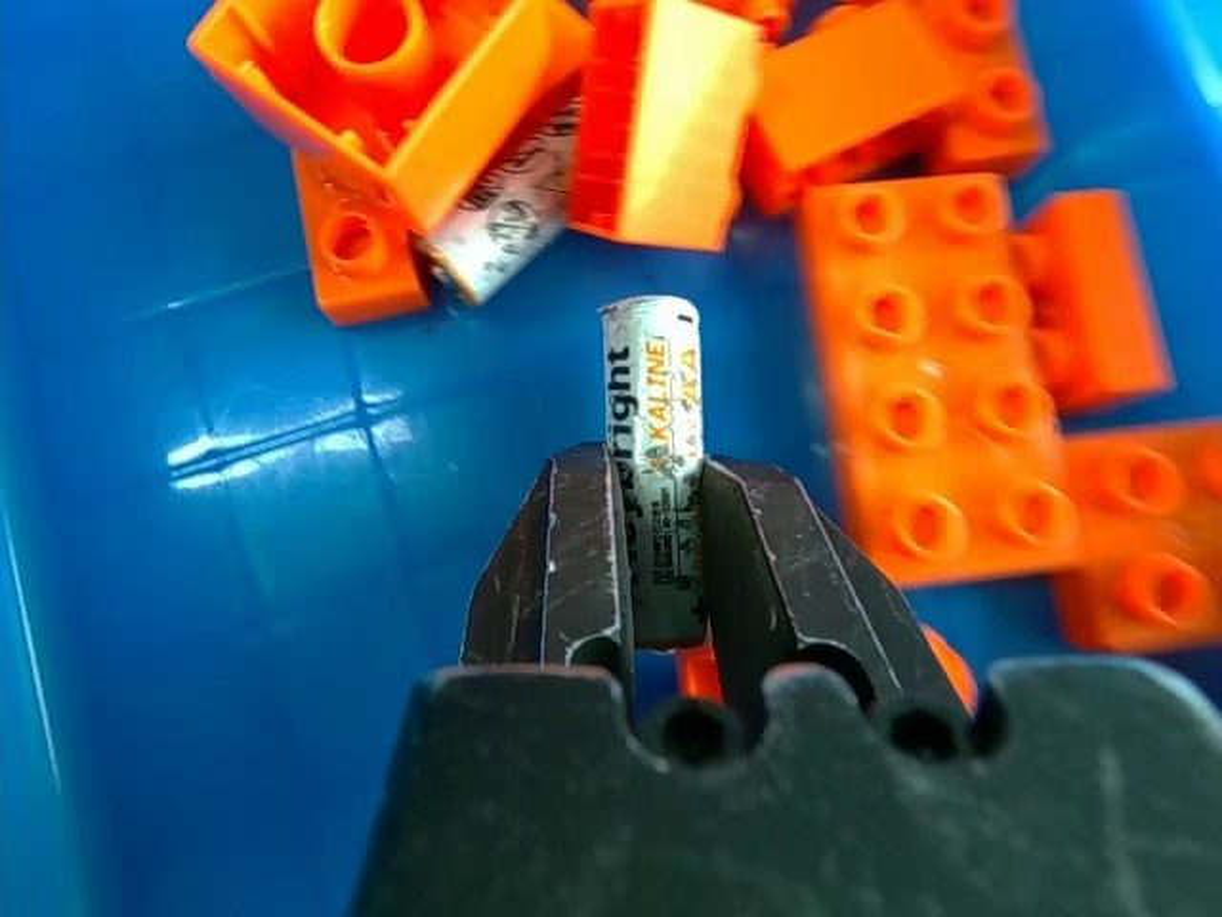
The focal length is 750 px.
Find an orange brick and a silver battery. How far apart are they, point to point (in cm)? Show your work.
Orange brick: at (944, 421), depth ~ 10.3 cm
Silver battery: at (516, 209), depth ~ 11.0 cm
Gap in the image plane ~ 6.7 cm
Depth gap = 11.0 - 10.3 = 0.7 cm
Total distance = sqrt(gap in the image plane**2 + depth gap**2) = sqrt(6.7**2 + 0.7**2) = 6.7 cm
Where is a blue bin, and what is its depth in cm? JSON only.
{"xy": [260, 501], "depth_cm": 11.4}
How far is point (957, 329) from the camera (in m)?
0.107
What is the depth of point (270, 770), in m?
0.104
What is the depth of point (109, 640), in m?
0.105
